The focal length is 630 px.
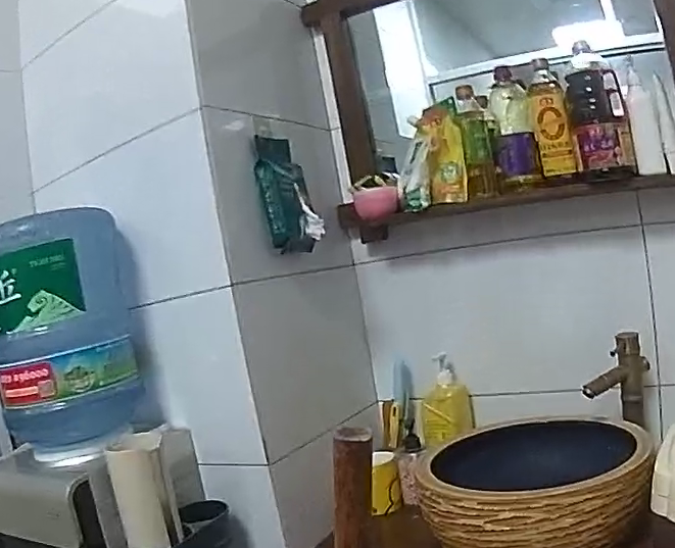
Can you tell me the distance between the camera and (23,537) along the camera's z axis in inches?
35.08

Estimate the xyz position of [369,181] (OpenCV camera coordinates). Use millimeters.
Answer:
(61, -184, 1228)

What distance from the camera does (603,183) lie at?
38.71 inches

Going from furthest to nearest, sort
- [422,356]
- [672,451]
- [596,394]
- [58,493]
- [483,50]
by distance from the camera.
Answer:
[422,356] → [483,50] → [596,394] → [58,493] → [672,451]

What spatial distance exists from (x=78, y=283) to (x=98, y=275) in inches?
1.85

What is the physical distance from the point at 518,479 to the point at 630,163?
1.881ft

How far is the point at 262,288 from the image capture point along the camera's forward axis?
1060 millimetres

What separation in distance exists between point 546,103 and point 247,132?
0.519 m

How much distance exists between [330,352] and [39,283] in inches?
22.14

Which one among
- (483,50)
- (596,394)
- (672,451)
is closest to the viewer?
(672,451)

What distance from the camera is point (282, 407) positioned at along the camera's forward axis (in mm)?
1051

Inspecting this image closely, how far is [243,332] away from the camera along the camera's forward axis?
3.279ft

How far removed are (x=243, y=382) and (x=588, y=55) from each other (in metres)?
0.807

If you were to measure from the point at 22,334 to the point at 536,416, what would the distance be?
0.944 meters

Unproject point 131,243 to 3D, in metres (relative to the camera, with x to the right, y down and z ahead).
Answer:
(-0.369, -0.066, 1.093)

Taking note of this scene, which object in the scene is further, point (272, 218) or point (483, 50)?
point (483, 50)

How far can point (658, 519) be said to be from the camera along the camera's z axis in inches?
25.60

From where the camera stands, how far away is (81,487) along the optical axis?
835 mm

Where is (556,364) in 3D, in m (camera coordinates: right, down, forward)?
(0.417, 0.162, 1.141)

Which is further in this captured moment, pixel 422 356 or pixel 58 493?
pixel 422 356

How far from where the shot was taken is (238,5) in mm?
1122

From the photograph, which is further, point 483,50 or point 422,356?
point 422,356

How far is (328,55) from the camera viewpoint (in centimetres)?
129.4
